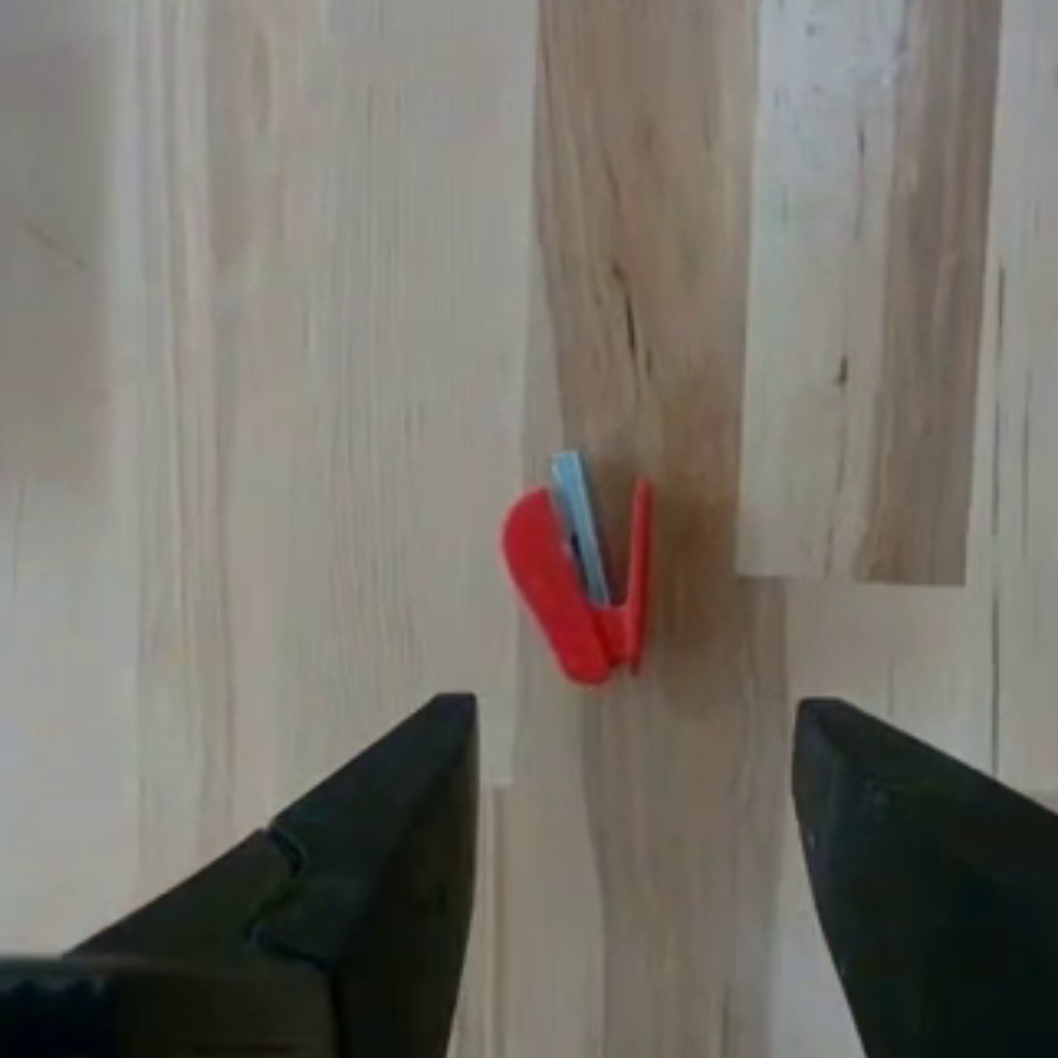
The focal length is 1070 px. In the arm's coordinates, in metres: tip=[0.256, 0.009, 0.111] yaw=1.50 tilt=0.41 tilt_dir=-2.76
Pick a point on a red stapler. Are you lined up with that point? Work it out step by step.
Red stapler: pixel (589, 622)
Spot straight below the gripper: (696, 685)
Offset right in the image ≈ -0.019 m
Offset up in the image ≈ 0.013 m
Image right, in the arm's axes = (cos(yaw), sin(yaw)) = (cos(1.50), sin(1.50)) = (0.071, 0.997)
Image up, in the arm's axes = (-sin(yaw), cos(yaw)) = (-0.997, 0.071)
Move = offset right * image right + offset up * image up = -0.019 * (0.071, 0.997) + 0.013 * (-0.997, 0.071) = (-0.014, -0.018) m
New position = tip + move = (0.256, 0.009) + (-0.014, -0.018) = (0.242, -0.009) m
Distance to move = sqrt((-0.014)^2 + (-0.018)^2) = 0.023 m
Lined up (within 0.02 m)? 0.023 >= 0.02, so no
